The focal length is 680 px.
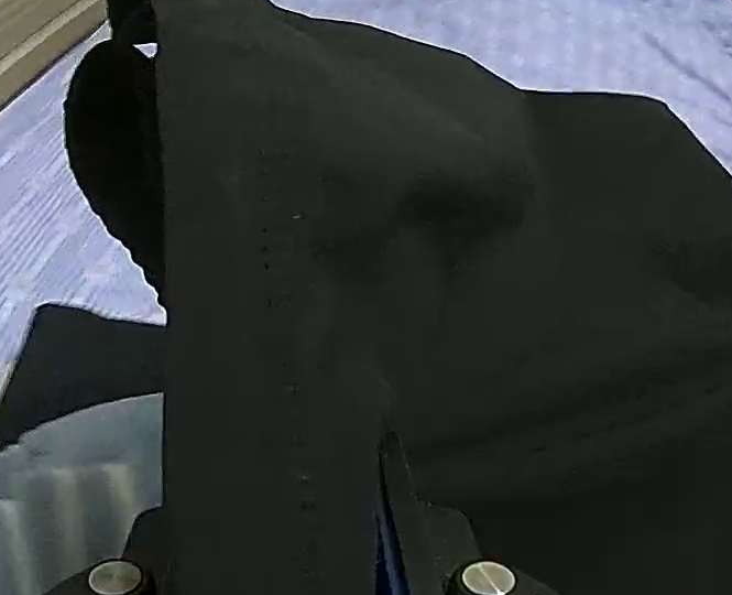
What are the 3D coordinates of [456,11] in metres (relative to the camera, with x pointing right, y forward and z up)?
(0.174, 1.159, 0.520)

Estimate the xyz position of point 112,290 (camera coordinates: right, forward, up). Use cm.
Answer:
(-19.0, 48.5, 0.5)

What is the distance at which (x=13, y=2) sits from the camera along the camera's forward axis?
4.710 ft

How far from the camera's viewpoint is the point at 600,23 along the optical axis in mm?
1213

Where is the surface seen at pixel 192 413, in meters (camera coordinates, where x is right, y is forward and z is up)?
(-0.023, 0.089, -0.016)

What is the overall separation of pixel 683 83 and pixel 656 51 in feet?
0.28

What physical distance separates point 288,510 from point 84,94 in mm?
90

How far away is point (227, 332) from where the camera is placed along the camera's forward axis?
9.5 cm

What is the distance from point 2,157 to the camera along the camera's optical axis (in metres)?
0.55

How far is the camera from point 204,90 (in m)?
0.11

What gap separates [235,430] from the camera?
8.9cm

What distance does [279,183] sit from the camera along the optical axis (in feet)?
0.36

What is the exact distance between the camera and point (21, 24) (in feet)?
5.00

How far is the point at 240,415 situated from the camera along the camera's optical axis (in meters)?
0.09
